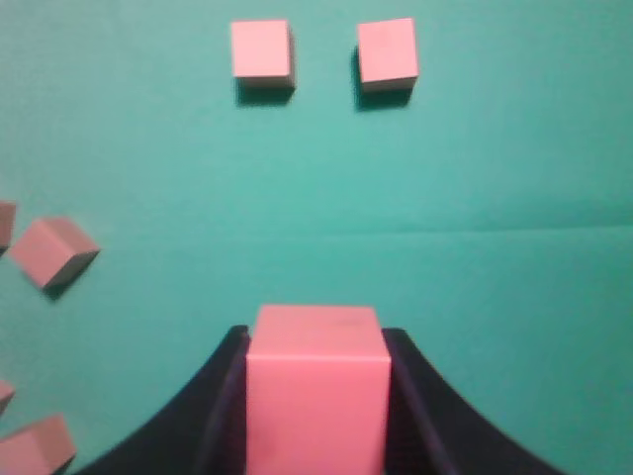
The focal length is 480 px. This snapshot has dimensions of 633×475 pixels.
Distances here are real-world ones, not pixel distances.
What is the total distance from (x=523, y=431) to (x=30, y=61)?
375mm

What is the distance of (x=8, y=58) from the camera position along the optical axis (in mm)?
303

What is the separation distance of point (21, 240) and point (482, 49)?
0.937ft

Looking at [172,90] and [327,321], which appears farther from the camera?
[172,90]

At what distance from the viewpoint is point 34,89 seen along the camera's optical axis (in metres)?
0.302

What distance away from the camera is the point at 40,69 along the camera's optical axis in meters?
0.301

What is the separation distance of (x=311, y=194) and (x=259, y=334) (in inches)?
7.28

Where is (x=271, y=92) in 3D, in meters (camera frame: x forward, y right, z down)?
(0.289, -0.028, -0.076)

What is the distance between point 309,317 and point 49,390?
274 mm

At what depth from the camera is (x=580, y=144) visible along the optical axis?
0.281m

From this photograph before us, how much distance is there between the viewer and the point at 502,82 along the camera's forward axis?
0.280 meters

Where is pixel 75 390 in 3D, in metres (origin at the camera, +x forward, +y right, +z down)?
(0.316, -0.157, 0.110)

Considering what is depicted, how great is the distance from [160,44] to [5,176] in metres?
0.130

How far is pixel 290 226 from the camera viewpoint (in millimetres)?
294

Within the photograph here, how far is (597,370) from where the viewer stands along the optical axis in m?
0.286

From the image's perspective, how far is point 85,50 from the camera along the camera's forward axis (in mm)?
298

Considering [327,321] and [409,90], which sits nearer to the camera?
[327,321]

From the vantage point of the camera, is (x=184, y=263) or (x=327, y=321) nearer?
(x=327, y=321)

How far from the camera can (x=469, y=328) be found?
0.290 metres

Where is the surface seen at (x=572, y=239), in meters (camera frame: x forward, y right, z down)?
(0.282, 0.146, 0.012)

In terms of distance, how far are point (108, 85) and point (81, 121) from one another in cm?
2.8
